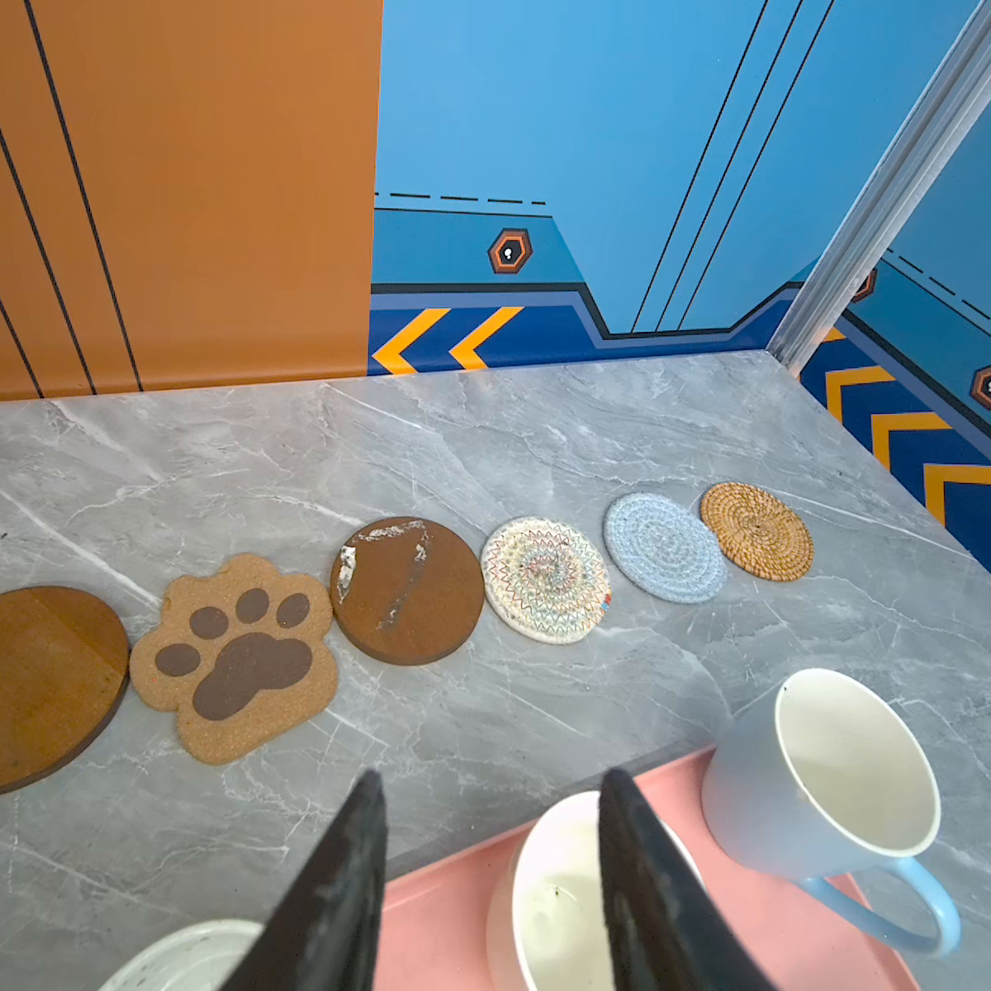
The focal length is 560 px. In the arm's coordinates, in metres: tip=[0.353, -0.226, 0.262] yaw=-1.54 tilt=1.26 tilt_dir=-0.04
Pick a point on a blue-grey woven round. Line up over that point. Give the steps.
Blue-grey woven round: at (666, 552)
Where the gripper would land: (371, 983)
Error right in the picture ~ 0.207 m
Error up in the picture ~ 0.264 m
Picture right, in the arm's axes = (cos(yaw), sin(yaw)) = (cos(-1.54), sin(-1.54)) = (0.031, -1.000)
Picture up, in the arm's axes = (-sin(yaw), cos(yaw)) = (1.000, 0.031)
Move = error right * picture right + error up * picture up = 0.207 * (0.031, -1.000) + 0.264 * (1.000, 0.031) = (0.270, -0.199) m
Goal = tip + move = (0.353, -0.226) + (0.270, -0.199) = (0.623, -0.425) m
Length of the move = sqrt(0.270**2 + (-0.199)**2) = 0.335 m
Lined up already (within 0.02 m)? 0.335 >= 0.02, so no
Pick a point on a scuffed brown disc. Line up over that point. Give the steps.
Scuffed brown disc: at (5, 693)
Where the gripper would land: (371, 983)
Error right in the picture ~ -0.212 m
Error up in the picture ~ 0.110 m
Picture right, in the arm's axes = (cos(yaw), sin(yaw)) = (cos(-1.54), sin(-1.54)) = (0.031, -1.000)
Picture up, in the arm's axes = (-sin(yaw), cos(yaw)) = (1.000, 0.031)
Move = error right * picture right + error up * picture up = -0.212 * (0.031, -1.000) + 0.110 * (1.000, 0.031) = (0.103, 0.215) m
Goal = tip + move = (0.353, -0.226) + (0.103, 0.215) = (0.456, -0.011) m
Length of the move = sqrt(0.103**2 + 0.215**2) = 0.238 m
Lined up already (within 0.02 m)? 0.238 >= 0.02, so no
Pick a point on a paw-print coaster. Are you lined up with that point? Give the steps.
Paw-print coaster: at (236, 666)
Where the gripper would land: (371, 983)
Error right in the picture ~ -0.102 m
Error up in the picture ~ 0.137 m
Picture right, in the arm's axes = (cos(yaw), sin(yaw)) = (cos(-1.54), sin(-1.54)) = (0.031, -1.000)
Picture up, in the arm's axes = (-sin(yaw), cos(yaw)) = (1.000, 0.031)
Move = error right * picture right + error up * picture up = -0.102 * (0.031, -1.000) + 0.137 * (1.000, 0.031) = (0.134, 0.106) m
Goal = tip + move = (0.353, -0.226) + (0.134, 0.106) = (0.487, -0.120) m
Length of the move = sqrt(0.134**2 + 0.106**2) = 0.171 m
Lined up (within 0.02 m)? 0.171 >= 0.02, so no
